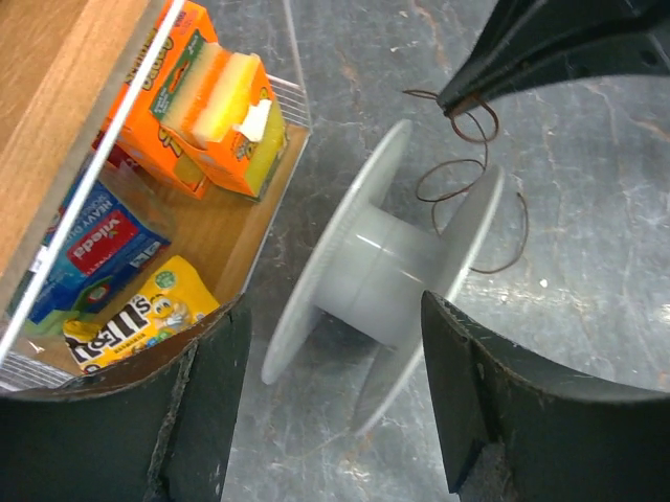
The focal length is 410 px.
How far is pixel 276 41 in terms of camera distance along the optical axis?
1.459ft

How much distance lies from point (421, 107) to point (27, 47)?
34.8 cm

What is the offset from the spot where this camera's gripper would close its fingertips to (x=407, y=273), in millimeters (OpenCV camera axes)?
(42, -6, 99)

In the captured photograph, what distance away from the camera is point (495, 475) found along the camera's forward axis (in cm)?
8.0

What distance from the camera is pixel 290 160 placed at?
402 millimetres

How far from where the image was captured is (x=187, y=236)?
38.2 cm

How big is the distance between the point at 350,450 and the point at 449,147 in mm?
303

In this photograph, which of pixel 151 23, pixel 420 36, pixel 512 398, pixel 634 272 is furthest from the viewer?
pixel 420 36

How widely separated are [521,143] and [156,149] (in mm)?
343

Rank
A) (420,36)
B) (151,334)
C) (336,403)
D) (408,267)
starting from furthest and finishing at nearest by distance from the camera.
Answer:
(420,36) → (336,403) → (151,334) → (408,267)

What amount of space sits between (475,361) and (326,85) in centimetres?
39.8

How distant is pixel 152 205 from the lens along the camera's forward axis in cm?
35.1

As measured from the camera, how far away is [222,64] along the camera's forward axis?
28.9 centimetres

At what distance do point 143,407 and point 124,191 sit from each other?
0.321 metres

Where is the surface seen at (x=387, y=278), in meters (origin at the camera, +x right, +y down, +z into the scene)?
(0.028, 0.016, 0.248)

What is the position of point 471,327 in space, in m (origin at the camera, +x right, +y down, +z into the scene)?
(0.035, 0.021, 0.111)

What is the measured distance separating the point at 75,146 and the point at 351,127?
0.308m

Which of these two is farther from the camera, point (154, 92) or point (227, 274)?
point (227, 274)

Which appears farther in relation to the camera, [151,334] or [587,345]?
[587,345]

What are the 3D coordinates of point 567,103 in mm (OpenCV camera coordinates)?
(239, -157, 428)

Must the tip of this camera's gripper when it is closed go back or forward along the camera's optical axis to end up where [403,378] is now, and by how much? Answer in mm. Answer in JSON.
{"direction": "forward", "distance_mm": 38}

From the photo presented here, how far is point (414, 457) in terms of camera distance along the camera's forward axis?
0.353m

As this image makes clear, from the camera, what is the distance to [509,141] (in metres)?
0.419

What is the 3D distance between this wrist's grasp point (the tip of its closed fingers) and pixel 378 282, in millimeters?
102

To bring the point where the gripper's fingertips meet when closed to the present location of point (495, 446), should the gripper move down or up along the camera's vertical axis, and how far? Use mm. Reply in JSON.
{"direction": "down", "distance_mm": 19}

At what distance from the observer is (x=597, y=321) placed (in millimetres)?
378
